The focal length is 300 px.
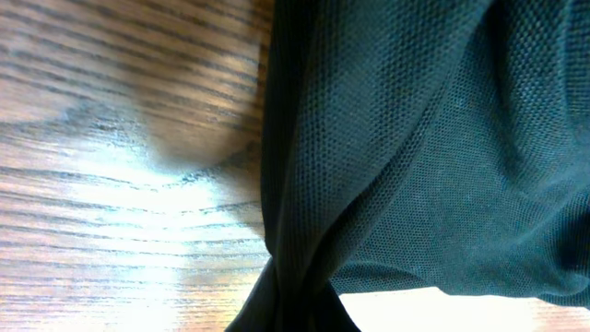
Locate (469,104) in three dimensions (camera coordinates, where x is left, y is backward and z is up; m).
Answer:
(-0.049, -0.085, 0.018)

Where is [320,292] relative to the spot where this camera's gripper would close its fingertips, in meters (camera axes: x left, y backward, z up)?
(-0.007, 0.026, 0.005)

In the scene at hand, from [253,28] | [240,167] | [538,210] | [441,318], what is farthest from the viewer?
[441,318]

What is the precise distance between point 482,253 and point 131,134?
0.470 ft

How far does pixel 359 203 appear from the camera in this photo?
0.082 metres

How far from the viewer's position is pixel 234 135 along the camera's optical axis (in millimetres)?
77

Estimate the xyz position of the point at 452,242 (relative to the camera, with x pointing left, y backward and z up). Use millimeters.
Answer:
(-63, -120, -30)

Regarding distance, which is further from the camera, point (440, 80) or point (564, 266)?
point (564, 266)

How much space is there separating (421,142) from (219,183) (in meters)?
0.057

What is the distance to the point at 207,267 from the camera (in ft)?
0.359

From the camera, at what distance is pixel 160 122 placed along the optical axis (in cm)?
7.1

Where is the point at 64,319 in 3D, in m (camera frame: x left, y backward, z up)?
(0.091, -0.116, -0.060)

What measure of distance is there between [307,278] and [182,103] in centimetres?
5.2

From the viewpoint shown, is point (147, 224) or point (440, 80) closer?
point (440, 80)

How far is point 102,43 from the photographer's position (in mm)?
59

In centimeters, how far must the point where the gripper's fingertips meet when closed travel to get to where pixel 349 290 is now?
3.9

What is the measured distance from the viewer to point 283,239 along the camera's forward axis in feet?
0.254

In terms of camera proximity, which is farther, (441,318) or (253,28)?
(441,318)

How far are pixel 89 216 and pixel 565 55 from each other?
134 millimetres

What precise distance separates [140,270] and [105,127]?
0.190 feet

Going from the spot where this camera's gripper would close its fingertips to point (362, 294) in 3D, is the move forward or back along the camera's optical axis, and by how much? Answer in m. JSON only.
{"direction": "forward", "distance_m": 0.044}

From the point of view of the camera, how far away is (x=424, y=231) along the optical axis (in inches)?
4.39

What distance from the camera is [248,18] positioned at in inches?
2.37

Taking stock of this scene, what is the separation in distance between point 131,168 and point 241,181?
1.13 inches

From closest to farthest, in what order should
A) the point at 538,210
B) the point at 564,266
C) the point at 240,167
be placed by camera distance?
1. the point at 240,167
2. the point at 538,210
3. the point at 564,266

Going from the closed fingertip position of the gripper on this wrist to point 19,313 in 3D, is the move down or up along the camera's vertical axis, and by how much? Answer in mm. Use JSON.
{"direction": "down", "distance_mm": 20}

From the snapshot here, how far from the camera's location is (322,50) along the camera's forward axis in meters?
0.059
